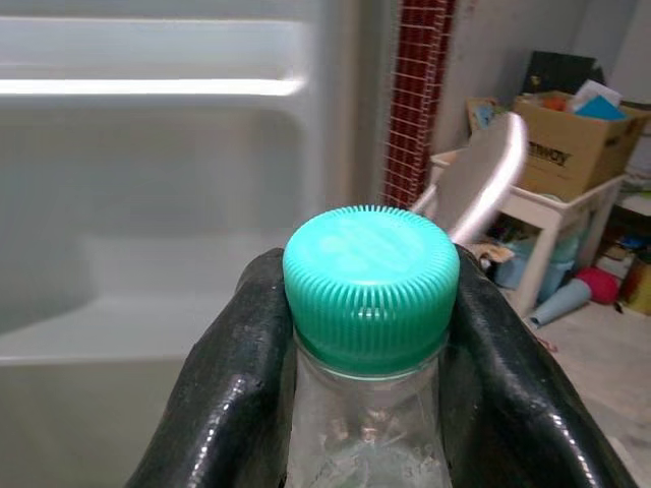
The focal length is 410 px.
In this image, the depth of the spot at pixel (372, 131) is roughly 267mm.
In this image, the depth of the spot at pixel (486, 201) is roughly 432mm.
In this image, the depth of the spot at pixel (248, 64) is roughly 251mm.
In this image, the depth of the spot at pixel (429, 409) is roughly 78mm.
In this image, the depth of the spot at pixel (312, 66) is roughly 236mm.
In this image, the depth of the spot at pixel (123, 314) is roughly 379mm.
The image puts the spot at pixel (178, 278) at a depth of 380mm.
